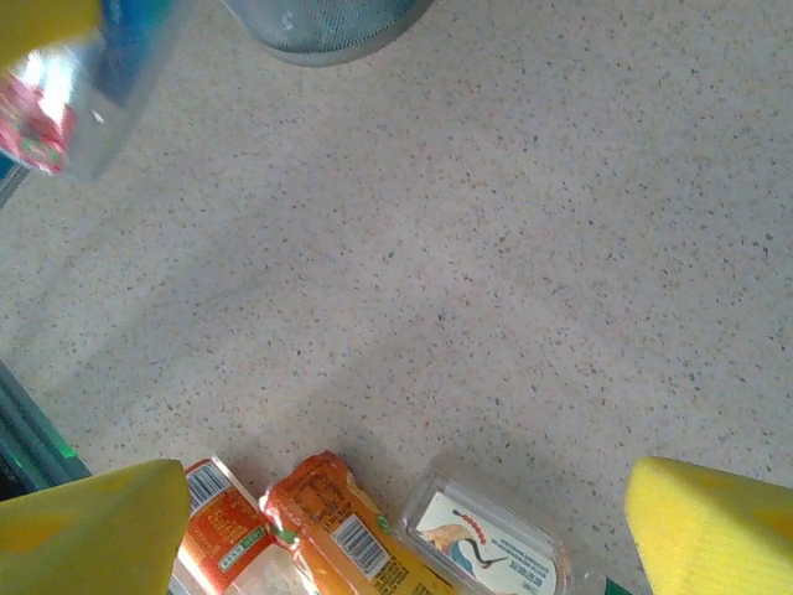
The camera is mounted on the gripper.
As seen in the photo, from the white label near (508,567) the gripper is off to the left.
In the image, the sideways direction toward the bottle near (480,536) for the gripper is right.
